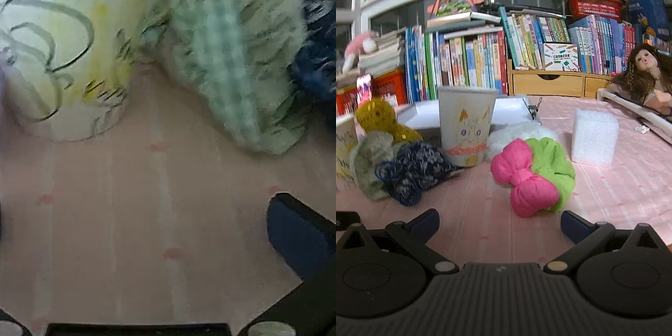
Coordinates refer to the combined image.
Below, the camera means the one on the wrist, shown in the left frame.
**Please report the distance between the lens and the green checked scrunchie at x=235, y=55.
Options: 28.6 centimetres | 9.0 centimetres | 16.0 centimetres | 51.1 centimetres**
16.0 centimetres

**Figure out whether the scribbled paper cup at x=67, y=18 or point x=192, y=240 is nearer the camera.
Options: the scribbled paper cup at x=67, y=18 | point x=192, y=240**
the scribbled paper cup at x=67, y=18

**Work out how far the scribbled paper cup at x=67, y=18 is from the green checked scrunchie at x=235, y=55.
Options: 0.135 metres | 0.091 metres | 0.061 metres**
0.061 metres

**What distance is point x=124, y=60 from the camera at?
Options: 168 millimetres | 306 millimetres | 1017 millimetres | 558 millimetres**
168 millimetres

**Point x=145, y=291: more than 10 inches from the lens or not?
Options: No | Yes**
No

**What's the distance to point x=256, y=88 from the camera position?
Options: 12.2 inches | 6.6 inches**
6.6 inches

